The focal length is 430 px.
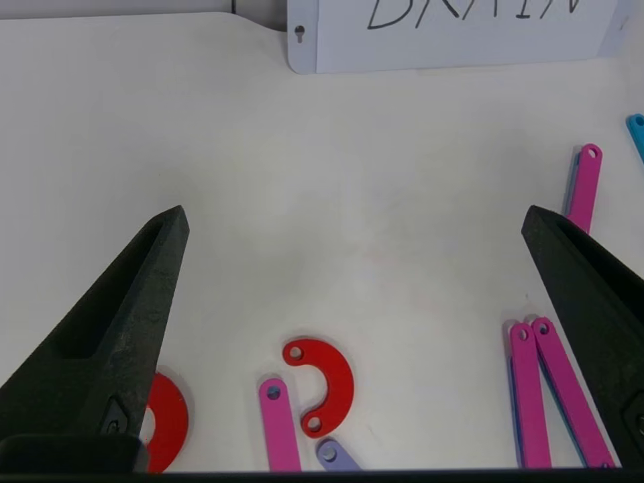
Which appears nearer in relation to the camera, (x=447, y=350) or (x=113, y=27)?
(x=447, y=350)

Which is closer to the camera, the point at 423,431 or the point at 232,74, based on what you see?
the point at 423,431

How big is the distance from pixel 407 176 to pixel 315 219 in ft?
0.298

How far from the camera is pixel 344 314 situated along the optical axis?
1.085 feet

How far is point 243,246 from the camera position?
331 mm

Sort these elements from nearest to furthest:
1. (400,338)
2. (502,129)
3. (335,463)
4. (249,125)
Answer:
(335,463), (400,338), (249,125), (502,129)

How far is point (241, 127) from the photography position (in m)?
0.358

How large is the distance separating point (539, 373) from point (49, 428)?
13.91 inches

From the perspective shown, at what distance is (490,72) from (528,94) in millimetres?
43

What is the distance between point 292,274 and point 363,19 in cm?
22.1

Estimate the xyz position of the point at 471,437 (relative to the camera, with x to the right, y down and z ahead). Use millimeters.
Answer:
(112, 147, 324)

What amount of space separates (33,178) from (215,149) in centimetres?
13.5

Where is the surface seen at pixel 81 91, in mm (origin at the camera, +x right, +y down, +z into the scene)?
(-193, -121, 346)

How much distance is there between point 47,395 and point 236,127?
0.314 m

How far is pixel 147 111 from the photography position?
35.0 cm

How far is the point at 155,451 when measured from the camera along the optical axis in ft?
0.917

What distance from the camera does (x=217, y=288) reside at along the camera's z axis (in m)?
0.320

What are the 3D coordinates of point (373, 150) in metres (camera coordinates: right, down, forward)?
(0.045, -0.078, 0.372)

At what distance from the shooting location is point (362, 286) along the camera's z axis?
339 mm

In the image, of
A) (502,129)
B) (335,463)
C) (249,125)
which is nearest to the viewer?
(335,463)

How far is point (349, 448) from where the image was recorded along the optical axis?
30.7 cm

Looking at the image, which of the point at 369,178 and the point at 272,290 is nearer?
the point at 272,290

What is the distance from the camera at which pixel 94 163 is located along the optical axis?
33.1 centimetres
